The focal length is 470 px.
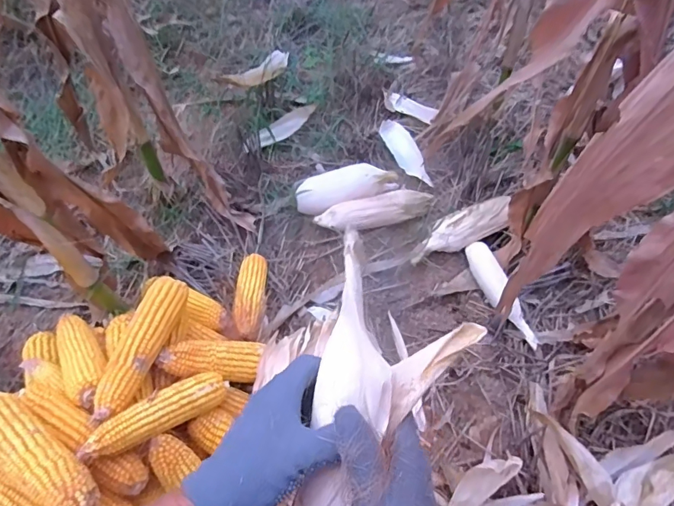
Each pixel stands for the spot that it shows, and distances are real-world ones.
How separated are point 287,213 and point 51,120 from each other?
2.126ft

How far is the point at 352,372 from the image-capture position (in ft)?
1.087

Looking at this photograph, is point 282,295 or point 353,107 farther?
point 353,107

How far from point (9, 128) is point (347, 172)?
2.118ft

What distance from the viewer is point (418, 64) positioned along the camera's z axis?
4.384 ft

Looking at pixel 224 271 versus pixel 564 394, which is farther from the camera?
pixel 224 271

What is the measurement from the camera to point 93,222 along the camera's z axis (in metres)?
0.764

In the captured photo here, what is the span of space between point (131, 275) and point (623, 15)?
0.956 metres

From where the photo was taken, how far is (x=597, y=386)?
2.197 feet

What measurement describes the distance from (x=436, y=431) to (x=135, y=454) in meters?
0.475

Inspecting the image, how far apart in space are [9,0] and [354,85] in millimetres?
1013

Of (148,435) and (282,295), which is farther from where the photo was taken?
(282,295)

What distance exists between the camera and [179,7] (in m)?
1.530

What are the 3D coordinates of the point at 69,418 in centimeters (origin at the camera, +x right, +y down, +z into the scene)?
(-35.7, 22.0, 62.4)

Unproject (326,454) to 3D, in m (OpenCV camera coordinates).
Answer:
(-0.007, 0.132, 0.305)

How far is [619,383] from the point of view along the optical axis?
0.659m

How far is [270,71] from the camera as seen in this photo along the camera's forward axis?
43.83 inches

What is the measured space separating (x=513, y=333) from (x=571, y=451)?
0.243m

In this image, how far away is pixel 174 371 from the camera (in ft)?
2.277

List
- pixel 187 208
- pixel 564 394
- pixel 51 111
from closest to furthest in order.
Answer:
1. pixel 564 394
2. pixel 187 208
3. pixel 51 111

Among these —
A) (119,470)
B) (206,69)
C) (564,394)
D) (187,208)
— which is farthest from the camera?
(206,69)

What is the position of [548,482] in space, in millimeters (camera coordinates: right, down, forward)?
(318, 344, 702)

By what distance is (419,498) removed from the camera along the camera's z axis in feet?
0.976
